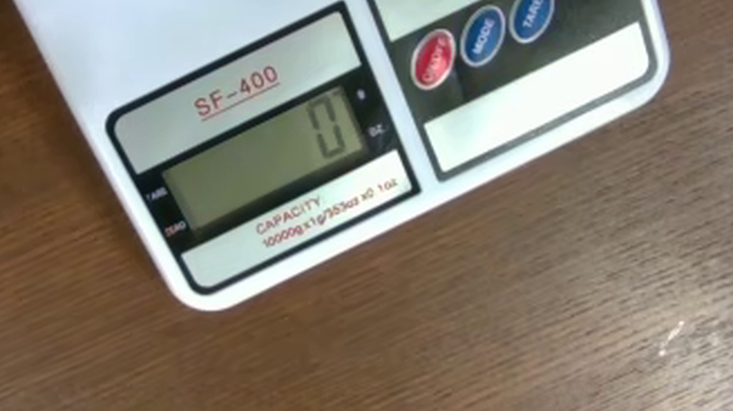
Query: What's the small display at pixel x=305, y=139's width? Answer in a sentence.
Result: The small display at pixel x=305, y=139 is roughly 0.018m across.
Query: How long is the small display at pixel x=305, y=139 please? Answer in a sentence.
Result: The longest visible dimension of the small display at pixel x=305, y=139 is 0.050m.
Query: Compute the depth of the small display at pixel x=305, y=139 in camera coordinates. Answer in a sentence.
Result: Judging by eye, the small display at pixel x=305, y=139 is 0.190m from the camera.
